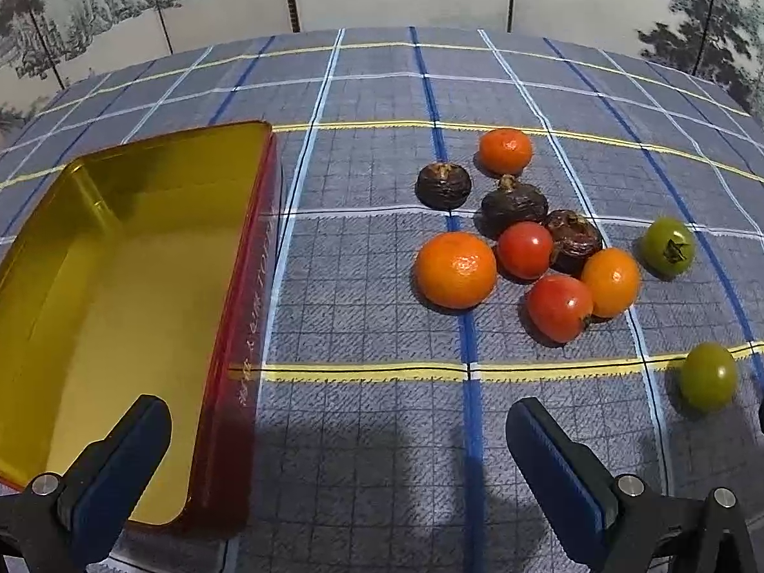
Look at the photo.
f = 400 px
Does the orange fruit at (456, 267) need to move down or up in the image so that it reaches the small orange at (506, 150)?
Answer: up
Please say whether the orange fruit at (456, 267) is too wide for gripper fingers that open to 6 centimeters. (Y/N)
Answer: N
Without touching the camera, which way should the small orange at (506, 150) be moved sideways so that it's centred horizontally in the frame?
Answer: left
